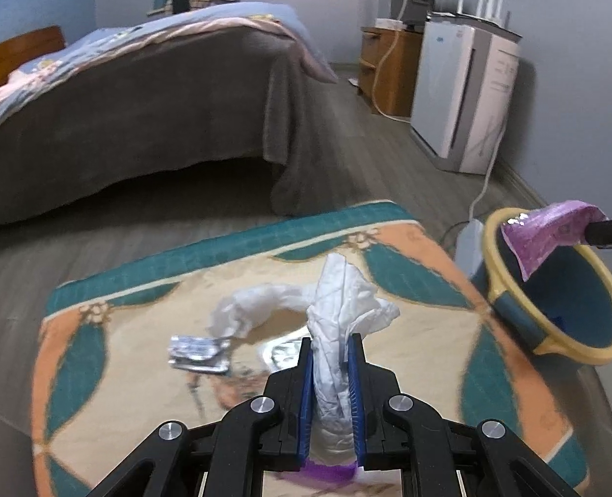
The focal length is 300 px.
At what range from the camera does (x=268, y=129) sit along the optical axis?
64.8 centimetres

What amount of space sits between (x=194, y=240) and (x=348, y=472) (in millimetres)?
666

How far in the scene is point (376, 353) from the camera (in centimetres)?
25.4

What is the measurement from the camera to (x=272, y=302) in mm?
267

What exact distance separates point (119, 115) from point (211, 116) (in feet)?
0.888

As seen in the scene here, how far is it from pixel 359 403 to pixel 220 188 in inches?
35.71

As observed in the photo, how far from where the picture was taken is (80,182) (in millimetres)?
732

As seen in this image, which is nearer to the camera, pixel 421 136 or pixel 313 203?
pixel 313 203

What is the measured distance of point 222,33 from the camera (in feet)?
1.818

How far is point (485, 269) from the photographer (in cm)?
30.2

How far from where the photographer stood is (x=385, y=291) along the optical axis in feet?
0.991

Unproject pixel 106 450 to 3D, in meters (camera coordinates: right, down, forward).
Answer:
(-0.181, 0.168, 0.175)

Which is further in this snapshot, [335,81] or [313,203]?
[313,203]

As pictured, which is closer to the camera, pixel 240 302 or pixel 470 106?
pixel 240 302

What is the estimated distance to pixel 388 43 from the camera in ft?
4.051

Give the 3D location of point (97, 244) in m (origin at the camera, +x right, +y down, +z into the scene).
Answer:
(-0.604, -0.024, 0.725)

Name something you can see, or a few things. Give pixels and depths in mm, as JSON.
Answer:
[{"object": "foil wrapper", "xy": [198, 353], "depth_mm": 246}, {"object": "purple wrapper", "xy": [546, 235], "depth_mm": 174}, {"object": "yellow-rimmed blue bin", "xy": [573, 306], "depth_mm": 338}, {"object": "crumpled white tissue", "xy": [340, 306], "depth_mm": 121}, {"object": "patterned rug", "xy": [431, 272], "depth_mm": 315}]

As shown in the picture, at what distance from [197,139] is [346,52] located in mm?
2713
